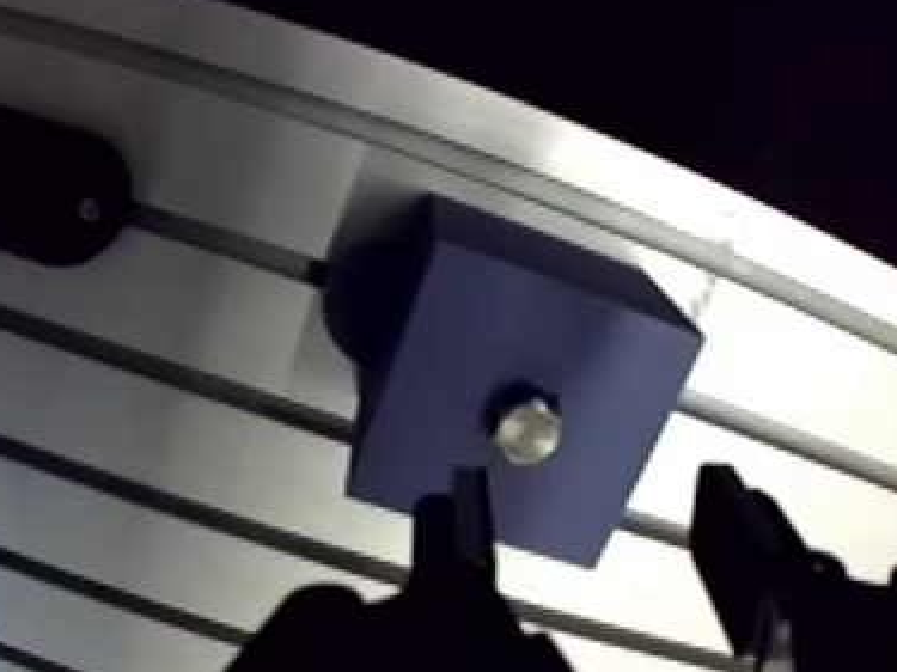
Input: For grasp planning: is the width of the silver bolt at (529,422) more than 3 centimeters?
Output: no
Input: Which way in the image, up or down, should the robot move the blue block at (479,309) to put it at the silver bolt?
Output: down
